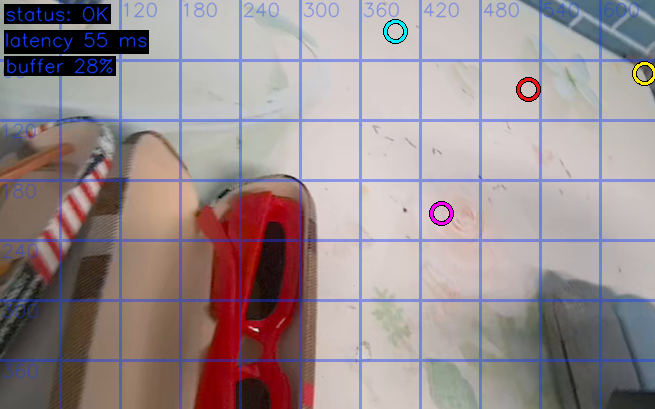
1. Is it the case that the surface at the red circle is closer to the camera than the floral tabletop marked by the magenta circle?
no
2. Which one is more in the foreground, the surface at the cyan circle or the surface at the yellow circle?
the surface at the cyan circle
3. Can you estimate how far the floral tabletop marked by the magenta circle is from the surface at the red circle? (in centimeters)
roughly 22.5 cm
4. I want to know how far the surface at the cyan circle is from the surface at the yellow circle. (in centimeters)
roughly 51.9 cm
